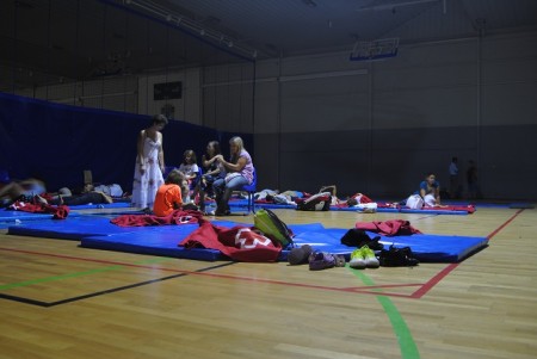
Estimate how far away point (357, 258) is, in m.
3.49
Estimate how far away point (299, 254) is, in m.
3.65
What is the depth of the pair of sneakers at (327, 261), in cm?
353.5
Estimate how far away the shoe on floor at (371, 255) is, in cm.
350.2
